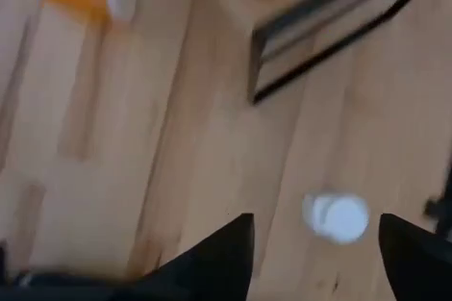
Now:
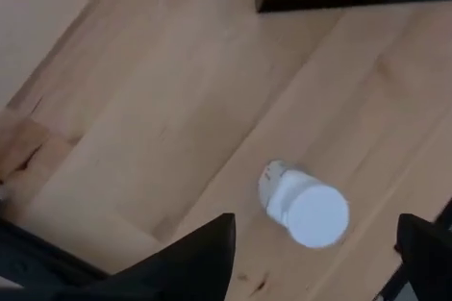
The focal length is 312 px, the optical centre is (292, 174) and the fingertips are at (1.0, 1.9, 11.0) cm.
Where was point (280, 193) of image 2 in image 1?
[316, 216]
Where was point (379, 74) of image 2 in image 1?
[351, 103]
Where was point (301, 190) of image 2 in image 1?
[328, 209]
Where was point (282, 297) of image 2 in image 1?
[355, 287]
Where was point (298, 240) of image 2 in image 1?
[339, 240]
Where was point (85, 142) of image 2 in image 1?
[185, 237]
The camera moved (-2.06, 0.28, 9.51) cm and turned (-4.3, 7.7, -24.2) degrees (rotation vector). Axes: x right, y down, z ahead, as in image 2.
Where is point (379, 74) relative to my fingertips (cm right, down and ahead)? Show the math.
Match in image 1: (351, 103)
Lens distortion: small
Corrected for the turn = (351, 103) rotated by (4.3, -7.7, 24.2) degrees = (339, 102)
Parallax in x = 339 - 379 = -40 px
Pixels from centre = 339 - 292 = 47 px
Depth = (focal length × move right - pixels from centre × move ahead) / parallax = (312 × (-2.06) - 47 × 9.51) / (-40) = (-642.72 - 446.97) / (-40) = -1089.69 / (-40) = 27.2 cm
Right of the camera = (x - centre x) × depth / focal length = (379 - 292) × 27.2 / 312 = 7.6 cm
Down from the camera = (y - centre y) × depth / focal length = (74 - 174) × 27.2 / 312 = -8.7 cm
From the fingertips = (right, down, depth) - fingertips = (7.6, -8.7, 27.2) - (1.0, 1.9, 11.0) = (6.6, -10.6, 16.2) cm
Between the fingers? no
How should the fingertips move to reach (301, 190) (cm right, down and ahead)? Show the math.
Match in image 1: (328, 209)
Lens distortion: small
Corrected for the turn = (328, 209) rotated by (4.3, -7.7, 24.2) degrees = (275, 189)
Parallax in x = 275 - 301 = -26 px
Pixels from centre = 275 - 292 = -17 px
Depth = (focal length × move right - pixels from centre × move ahead) / parallax = (312 × (-2.06) - (-17) × 9.51) / (-26) = (-642.72 - (-161.67)) / (-26) = -481.05 / (-26) = 18.5 cm
Right of the camera = (x - centre x) × depth / focal length = (301 - 292) × 18.5 / 312 = 0.5 cm
Down from the camera = (y - centre y) × depth / focal length = (190 - 174) × 18.5 / 312 = 0.9 cm
From the fingertips = (right, down, depth) - fingertips = (0.5, 0.9, 18.5) - (1.0, 1.9, 11.0) = (-0.5, -1.0, 7.5) cm
Between the fingers? no
